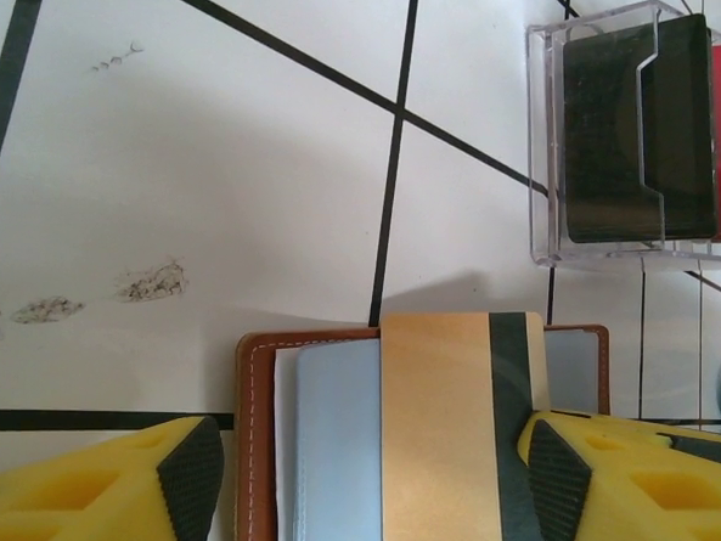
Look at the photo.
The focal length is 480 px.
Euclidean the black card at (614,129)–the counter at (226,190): 161 millimetres.
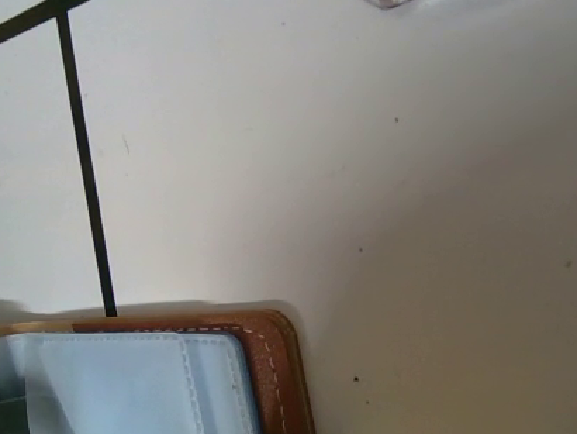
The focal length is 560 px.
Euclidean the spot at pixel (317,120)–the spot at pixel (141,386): 62 millimetres.
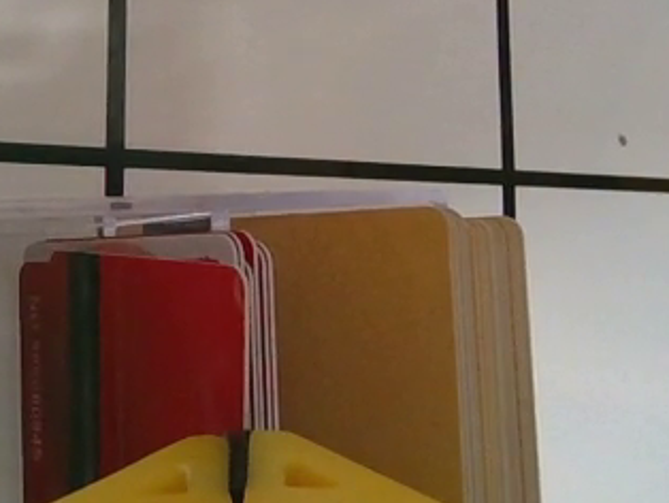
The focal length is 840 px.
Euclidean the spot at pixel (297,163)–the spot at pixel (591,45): 94 millimetres.
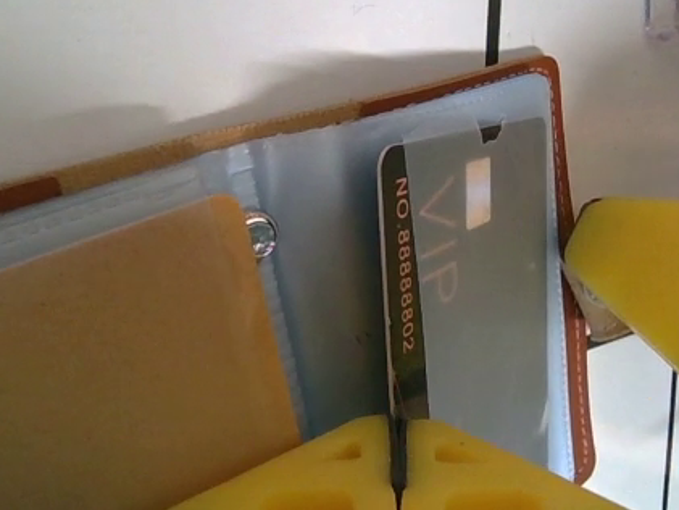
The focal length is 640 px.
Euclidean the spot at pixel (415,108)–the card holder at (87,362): 64 millimetres.
